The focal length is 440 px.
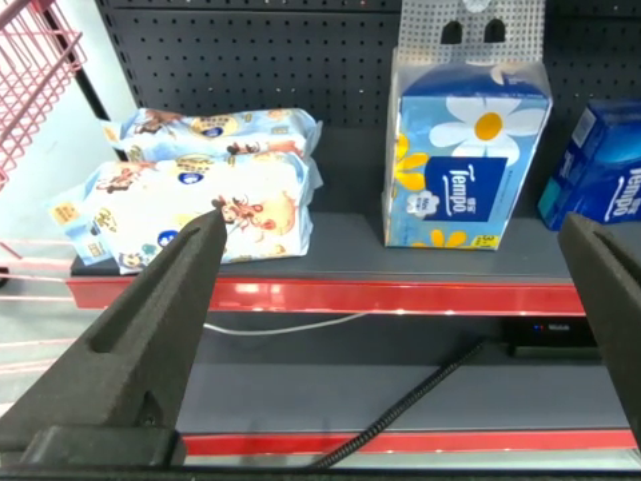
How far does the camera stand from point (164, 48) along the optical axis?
61.9 cm

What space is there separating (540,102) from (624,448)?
2.477 feet

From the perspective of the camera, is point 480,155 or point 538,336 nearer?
point 480,155

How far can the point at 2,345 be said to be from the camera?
98.5 centimetres

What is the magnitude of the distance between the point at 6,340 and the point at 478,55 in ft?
3.61

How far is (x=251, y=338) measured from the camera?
899mm

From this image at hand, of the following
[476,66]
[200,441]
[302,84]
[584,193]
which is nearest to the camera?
[476,66]

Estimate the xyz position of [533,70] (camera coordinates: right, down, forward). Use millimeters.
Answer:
(191, -152, 380)

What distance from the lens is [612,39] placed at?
1.823ft

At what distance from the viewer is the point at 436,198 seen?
0.45 m

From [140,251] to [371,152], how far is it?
343 mm

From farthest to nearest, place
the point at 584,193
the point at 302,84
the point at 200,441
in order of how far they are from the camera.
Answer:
the point at 200,441, the point at 302,84, the point at 584,193

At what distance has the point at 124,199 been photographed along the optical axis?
1.462 ft

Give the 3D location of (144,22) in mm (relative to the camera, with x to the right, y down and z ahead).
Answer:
(-225, -283, 596)

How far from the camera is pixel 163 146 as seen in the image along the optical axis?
0.51 meters

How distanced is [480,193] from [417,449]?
54.6 centimetres

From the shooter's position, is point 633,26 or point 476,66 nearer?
point 476,66

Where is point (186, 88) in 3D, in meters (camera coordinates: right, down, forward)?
(-0.192, -0.219, 0.660)

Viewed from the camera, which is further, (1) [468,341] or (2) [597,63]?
(1) [468,341]

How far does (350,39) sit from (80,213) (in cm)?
38.8

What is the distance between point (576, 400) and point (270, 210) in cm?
70.1

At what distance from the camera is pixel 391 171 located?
43.6 cm

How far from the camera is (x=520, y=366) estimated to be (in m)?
0.83
